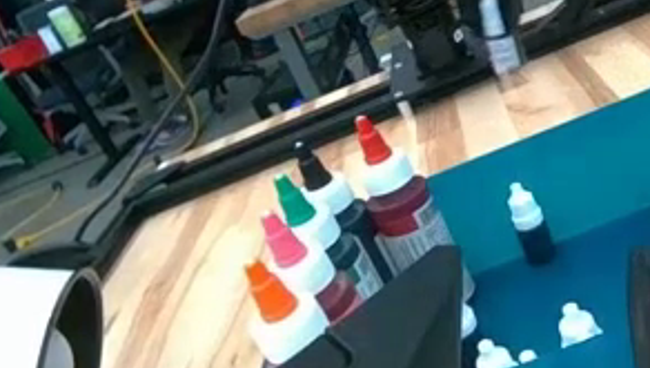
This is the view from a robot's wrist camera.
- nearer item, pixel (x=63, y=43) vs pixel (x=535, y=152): pixel (x=535, y=152)
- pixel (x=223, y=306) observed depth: 21.9 inches
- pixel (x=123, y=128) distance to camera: 150.3 inches
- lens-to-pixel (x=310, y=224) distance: 14.3 inches
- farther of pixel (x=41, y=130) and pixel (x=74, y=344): pixel (x=41, y=130)
